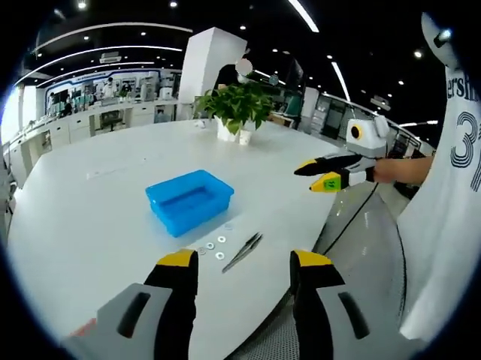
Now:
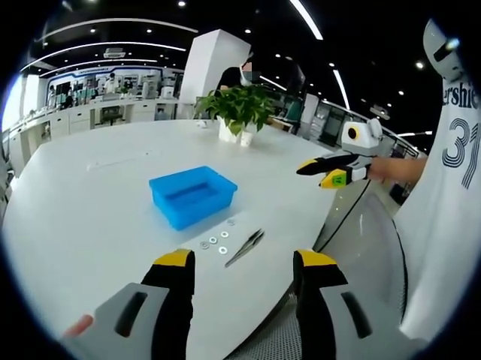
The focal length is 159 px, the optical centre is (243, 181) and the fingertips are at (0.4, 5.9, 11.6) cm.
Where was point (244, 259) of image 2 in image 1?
[241, 263]
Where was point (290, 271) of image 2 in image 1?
[287, 273]
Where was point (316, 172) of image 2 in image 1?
[315, 173]
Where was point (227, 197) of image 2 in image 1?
[224, 201]
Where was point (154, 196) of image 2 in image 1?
[151, 204]
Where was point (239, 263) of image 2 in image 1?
[237, 268]
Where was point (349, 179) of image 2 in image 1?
[346, 183]
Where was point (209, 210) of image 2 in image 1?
[206, 215]
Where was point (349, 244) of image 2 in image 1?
[355, 242]
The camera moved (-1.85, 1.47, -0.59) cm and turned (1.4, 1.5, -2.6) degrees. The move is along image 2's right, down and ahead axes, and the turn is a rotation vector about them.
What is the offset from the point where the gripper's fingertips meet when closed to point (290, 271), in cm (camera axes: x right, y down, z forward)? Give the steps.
Same point in image 1: (287, 273)
Lens distortion: too large to triangulate
Depth by eye ≈ 24.7 cm
Right of the camera ≈ 8.6 cm
Down from the camera ≈ 16.4 cm
Offset = (right, down, depth) - fingertips = (8.6, 16.4, 24.7) - (0.4, 5.9, 11.6) = (8.2, 10.5, 13.1) cm
Is that point where the fingertips would close? no
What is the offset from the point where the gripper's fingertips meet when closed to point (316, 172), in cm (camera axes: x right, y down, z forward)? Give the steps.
Same point in image 1: (315, 173)
Lens distortion: small
With the camera's turn undone = (315, 173) rotated by (-1.4, -1.5, 2.6) degrees = (310, 180)
Shift in y = 180 - 172 = 8 px, too small to triangulate
Depth by eye ≈ 27.6 cm
Right of the camera ≈ 13.8 cm
Down from the camera ≈ -1.7 cm
Offset = (right, down, depth) - fingertips = (13.8, -1.7, 27.6) - (0.4, 5.9, 11.6) = (13.4, -7.6, 16.0) cm
Is that point where the fingertips would close? no
